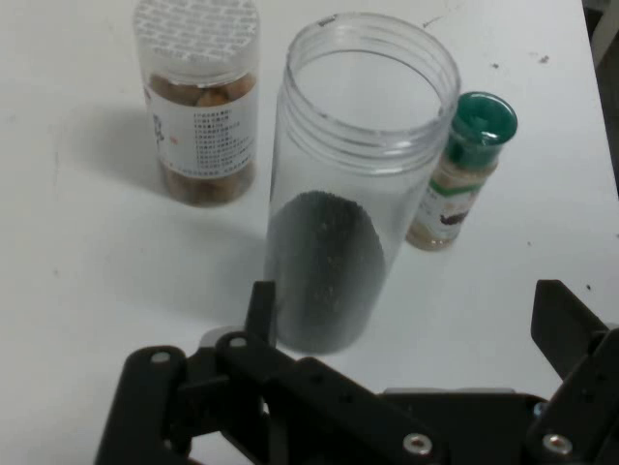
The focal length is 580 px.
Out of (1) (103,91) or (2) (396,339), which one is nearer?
(2) (396,339)

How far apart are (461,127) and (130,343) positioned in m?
0.21

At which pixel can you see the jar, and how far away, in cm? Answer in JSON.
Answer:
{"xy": [348, 185], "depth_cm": 21.5}

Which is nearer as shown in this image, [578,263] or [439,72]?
[439,72]

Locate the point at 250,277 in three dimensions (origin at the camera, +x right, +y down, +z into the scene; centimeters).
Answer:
(-3.7, 2.8, 35.5)

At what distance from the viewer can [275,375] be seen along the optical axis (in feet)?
0.39

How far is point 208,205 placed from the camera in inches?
14.89

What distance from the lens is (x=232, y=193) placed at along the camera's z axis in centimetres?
37.7

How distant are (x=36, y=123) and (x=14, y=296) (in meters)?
0.13

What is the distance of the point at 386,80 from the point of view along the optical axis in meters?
0.22

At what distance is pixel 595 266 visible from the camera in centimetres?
38.5

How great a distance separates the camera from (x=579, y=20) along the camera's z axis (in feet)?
1.76

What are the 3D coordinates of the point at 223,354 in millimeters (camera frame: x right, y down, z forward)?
(-20, 28, 133)

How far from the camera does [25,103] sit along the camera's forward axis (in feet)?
1.35

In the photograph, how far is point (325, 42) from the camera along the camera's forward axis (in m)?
0.21

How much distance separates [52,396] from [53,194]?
0.13 metres

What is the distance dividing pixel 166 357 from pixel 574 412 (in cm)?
8.1
